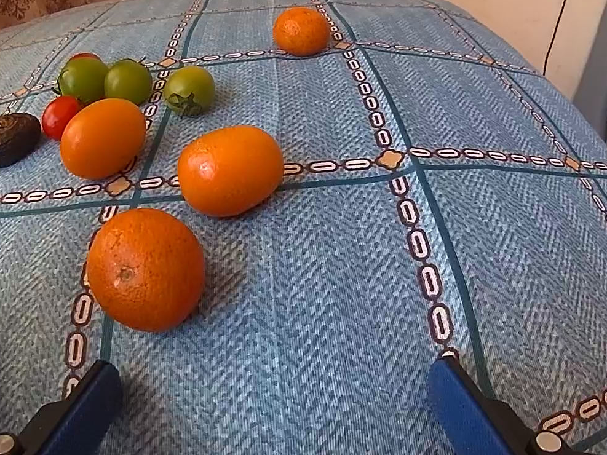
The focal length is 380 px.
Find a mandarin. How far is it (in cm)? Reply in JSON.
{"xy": [145, 264], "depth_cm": 10.2}
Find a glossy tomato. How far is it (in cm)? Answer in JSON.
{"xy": [59, 112], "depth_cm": 17.5}
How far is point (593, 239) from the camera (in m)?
0.134
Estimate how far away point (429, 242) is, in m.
0.136
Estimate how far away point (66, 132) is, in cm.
14.9
